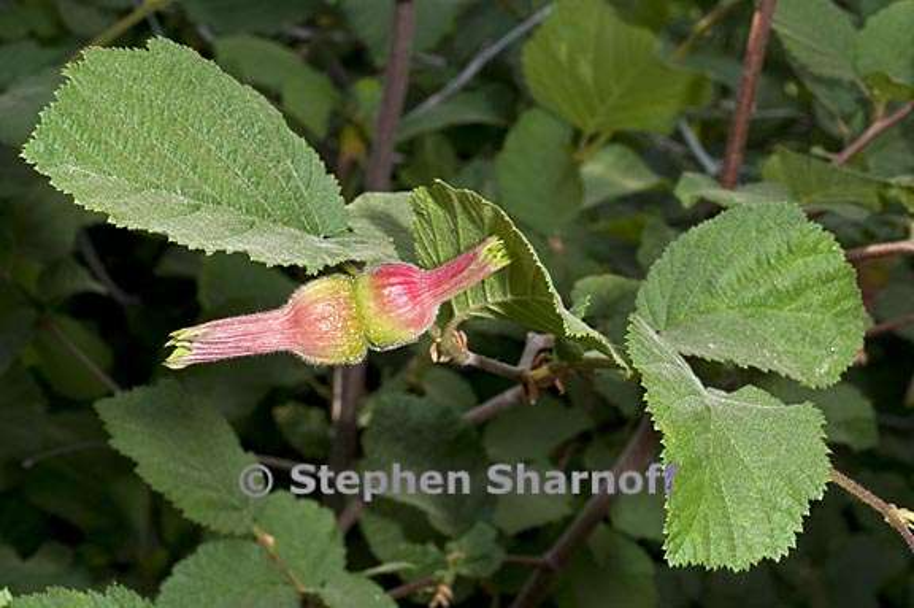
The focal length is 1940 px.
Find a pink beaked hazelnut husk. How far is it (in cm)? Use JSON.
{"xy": [343, 313], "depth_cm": 33.8}
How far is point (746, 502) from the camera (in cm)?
33.1
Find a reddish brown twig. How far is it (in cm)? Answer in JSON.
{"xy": [878, 507], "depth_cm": 35.4}
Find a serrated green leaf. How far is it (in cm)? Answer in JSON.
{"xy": [192, 159], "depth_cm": 35.0}
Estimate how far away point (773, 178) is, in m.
0.480
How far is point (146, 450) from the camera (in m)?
0.473
